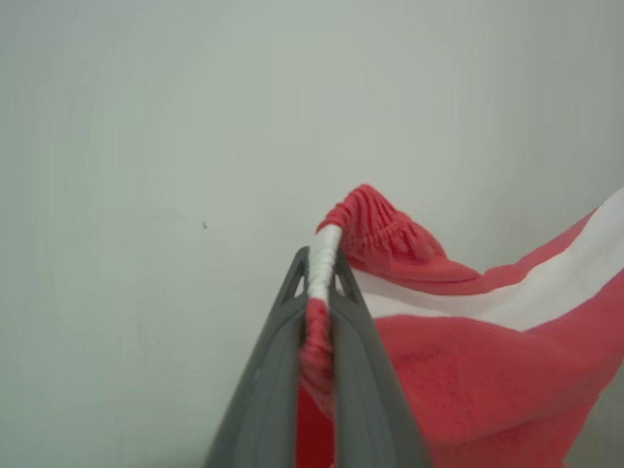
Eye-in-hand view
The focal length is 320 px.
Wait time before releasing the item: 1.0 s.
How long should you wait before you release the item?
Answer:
You should wait 1.0 s before releasing it.
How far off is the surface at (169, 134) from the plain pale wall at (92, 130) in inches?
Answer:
2.6 inches.
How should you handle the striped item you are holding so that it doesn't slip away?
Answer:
Keep a firm grip, move slowly
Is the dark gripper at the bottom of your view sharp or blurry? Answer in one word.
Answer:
Blurry
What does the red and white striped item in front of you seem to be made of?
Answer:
Soft, stretchy fabric
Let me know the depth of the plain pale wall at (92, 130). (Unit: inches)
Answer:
11.2 inches.
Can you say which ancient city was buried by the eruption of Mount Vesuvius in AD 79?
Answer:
Pompeii was buried by the eruption of Mount Vesuvius in AD 79.
